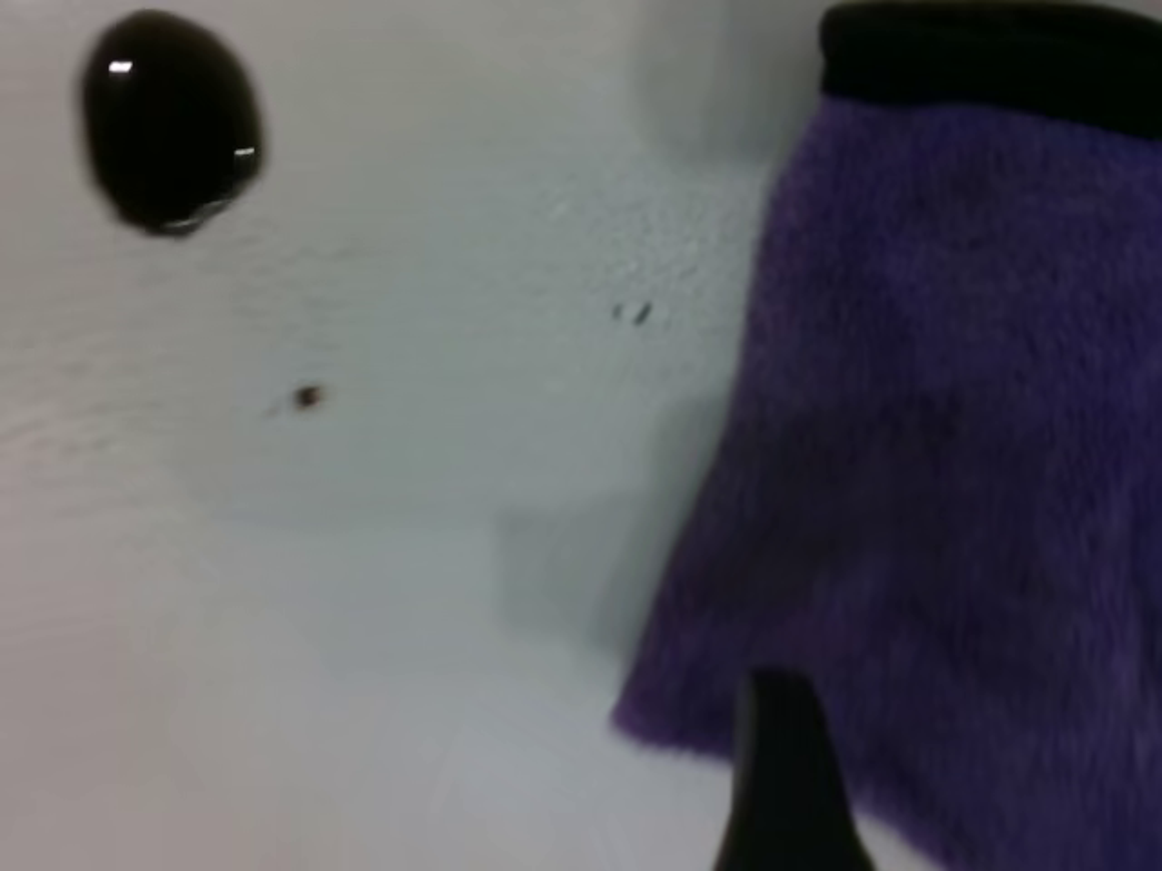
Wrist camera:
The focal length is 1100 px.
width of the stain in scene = 3.0 cm
